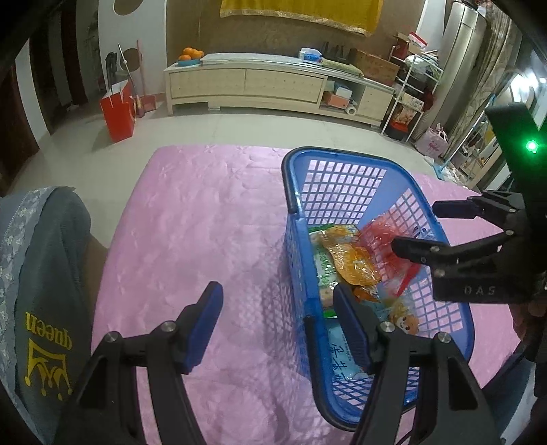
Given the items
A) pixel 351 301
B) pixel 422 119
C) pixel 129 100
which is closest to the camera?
pixel 351 301

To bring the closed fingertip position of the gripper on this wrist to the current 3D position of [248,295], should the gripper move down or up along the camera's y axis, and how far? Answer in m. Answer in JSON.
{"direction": "down", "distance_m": 0.046}

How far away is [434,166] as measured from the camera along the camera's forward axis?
1.38 m

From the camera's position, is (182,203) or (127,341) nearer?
(127,341)

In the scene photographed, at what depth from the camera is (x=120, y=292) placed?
0.21 metres

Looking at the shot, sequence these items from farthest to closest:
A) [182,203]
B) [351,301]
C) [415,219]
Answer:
[182,203] > [415,219] > [351,301]

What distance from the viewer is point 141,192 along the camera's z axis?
309 millimetres

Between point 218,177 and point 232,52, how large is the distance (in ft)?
4.90

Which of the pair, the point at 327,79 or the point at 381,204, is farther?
the point at 327,79

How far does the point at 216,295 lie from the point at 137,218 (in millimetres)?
266

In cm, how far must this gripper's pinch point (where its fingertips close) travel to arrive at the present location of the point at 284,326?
12.9

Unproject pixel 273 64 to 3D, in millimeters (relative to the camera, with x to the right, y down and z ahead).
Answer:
(-22, -1060, 1041)

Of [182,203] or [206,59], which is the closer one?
[182,203]

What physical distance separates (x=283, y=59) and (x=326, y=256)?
1494 millimetres

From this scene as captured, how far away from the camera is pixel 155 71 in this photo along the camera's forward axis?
44.87 inches

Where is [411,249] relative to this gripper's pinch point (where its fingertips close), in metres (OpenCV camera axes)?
(0.099, -0.020, 0.001)

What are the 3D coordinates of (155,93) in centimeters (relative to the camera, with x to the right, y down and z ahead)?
(-106.3, -118.5, 131.5)

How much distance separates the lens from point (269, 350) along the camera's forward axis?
0.693ft

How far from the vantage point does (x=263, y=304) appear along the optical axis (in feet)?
0.80

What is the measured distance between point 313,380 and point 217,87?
5.053 ft

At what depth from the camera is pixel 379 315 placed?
0.695 feet

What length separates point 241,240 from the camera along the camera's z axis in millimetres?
289

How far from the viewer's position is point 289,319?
23.6 cm

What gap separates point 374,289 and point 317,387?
15.4 centimetres

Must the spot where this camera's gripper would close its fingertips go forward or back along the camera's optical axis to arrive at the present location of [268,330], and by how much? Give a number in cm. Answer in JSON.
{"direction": "forward", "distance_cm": 9.5}

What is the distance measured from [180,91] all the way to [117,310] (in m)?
1.48

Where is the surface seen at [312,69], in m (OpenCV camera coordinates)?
(0.238, -1.060, 1.082)
